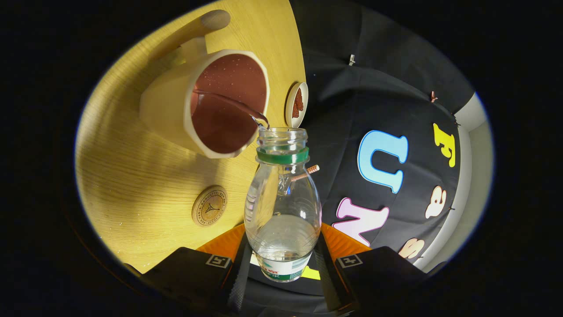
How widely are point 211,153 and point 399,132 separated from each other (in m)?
0.850

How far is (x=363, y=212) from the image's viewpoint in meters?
0.562

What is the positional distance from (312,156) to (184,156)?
0.552 meters

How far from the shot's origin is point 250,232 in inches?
3.95

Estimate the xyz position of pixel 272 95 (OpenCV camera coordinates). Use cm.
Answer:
(-3.5, -21.7, 35.5)

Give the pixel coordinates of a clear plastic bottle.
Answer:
(282,207)

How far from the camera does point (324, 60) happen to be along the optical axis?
67.3 cm

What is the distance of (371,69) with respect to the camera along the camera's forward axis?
61.3 centimetres

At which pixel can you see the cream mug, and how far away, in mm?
[207,105], 126 mm

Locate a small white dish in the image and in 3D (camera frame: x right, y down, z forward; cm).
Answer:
(297, 105), at (4.6, -25.5, 49.8)

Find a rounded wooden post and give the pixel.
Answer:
(207,22)

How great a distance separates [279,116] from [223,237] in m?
0.438

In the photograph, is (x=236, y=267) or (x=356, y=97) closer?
(x=236, y=267)

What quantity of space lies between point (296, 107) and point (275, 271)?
54.1 cm

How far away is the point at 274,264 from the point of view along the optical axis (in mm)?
100

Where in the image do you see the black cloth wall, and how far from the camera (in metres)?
(387, 88), 0.629 metres

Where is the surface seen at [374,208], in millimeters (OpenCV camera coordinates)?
(419, 238, 555)

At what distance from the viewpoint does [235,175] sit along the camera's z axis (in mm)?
313

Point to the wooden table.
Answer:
[132, 176]

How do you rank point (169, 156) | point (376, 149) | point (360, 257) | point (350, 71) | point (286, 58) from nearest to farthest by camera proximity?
point (360, 257) < point (169, 156) < point (286, 58) < point (376, 149) < point (350, 71)

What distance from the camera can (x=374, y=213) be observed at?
1.809 ft

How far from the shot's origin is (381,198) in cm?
55.6

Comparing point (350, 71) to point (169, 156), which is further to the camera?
point (350, 71)
